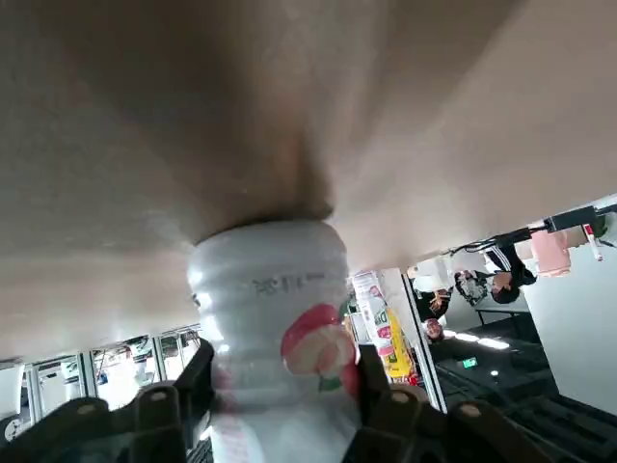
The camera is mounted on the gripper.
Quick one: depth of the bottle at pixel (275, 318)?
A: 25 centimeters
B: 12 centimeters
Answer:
B
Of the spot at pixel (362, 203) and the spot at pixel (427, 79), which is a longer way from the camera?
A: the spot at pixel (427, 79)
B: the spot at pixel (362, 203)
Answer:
B
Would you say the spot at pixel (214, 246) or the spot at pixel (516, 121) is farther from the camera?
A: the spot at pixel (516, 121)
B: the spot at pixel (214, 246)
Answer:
B
